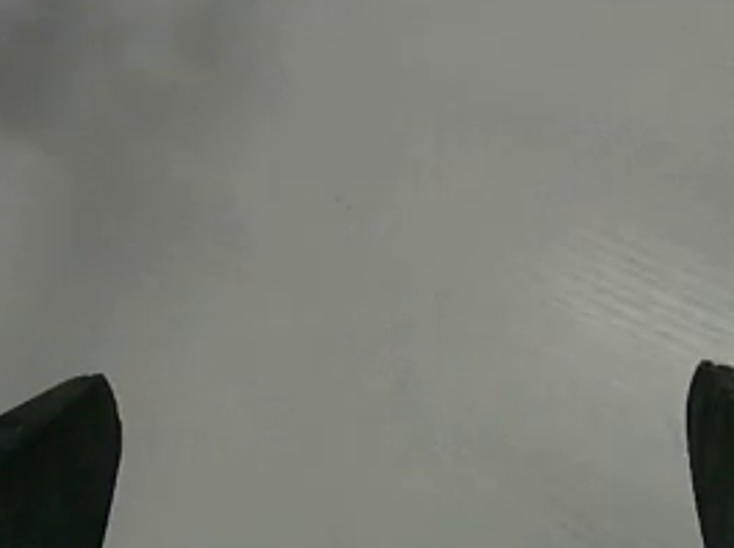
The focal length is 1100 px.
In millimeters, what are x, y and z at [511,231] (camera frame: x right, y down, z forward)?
(55, -16, 412)

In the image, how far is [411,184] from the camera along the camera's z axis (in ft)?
1.459

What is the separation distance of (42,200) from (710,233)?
0.351 metres

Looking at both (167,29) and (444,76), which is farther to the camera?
(167,29)

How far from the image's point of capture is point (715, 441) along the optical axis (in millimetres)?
134

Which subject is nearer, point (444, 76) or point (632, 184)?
point (632, 184)

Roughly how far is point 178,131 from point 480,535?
0.255 m

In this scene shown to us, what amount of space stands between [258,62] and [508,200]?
16.1 cm

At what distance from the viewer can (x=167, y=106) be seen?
1.779ft

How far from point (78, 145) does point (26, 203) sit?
0.138 ft

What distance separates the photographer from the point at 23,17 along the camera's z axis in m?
0.635

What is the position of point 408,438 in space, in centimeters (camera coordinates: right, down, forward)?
(1.6, 6.1, 40.9)

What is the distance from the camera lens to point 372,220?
45.0cm

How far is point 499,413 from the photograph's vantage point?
1.282 feet

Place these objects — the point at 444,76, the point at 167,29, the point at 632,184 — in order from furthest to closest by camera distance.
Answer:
the point at 167,29
the point at 444,76
the point at 632,184

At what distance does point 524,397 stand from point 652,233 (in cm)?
7.3

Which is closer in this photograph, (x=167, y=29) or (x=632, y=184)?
(x=632, y=184)

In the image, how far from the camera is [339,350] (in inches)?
17.30

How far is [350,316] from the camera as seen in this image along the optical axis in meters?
0.441

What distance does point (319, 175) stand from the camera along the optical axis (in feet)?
1.554

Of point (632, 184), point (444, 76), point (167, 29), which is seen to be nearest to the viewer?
point (632, 184)

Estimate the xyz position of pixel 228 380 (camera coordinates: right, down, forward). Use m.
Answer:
(-0.057, 0.045, 0.466)

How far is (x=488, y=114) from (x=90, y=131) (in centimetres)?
23.3
